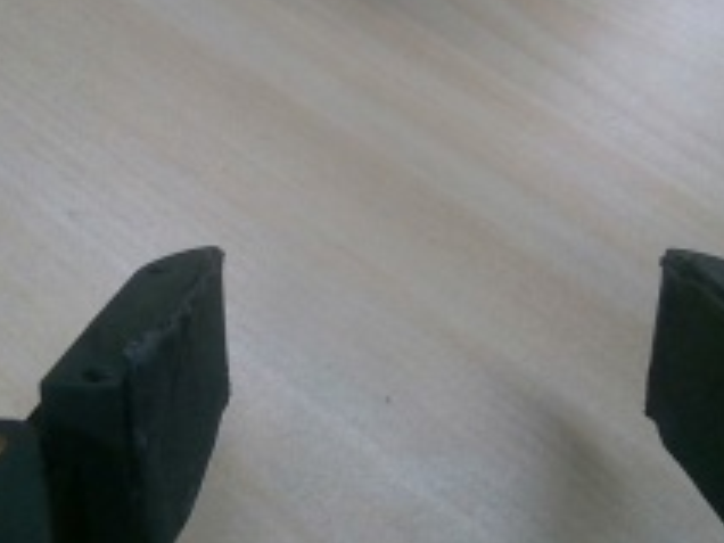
In this picture, how far from the camera is the spot at [561, 326]? Answer in mm. -> approx. 132 mm
What's the distance from my viewpoint to the spot at [500, 435]? Answer in mm. -> approx. 121 mm
the camera and the spot at [718, 155] more than 300 mm apart? -> no
Give the depth of the spot at [544, 155] relative to the camera. Answer in mm. -> approx. 151 mm
What is the distance between the camera and the spot at [151, 513]? Answer in mm. -> approx. 71 mm
How far off is the spot at [718, 155] from the spot at [500, 435]? Answer in mm. -> approx. 80 mm
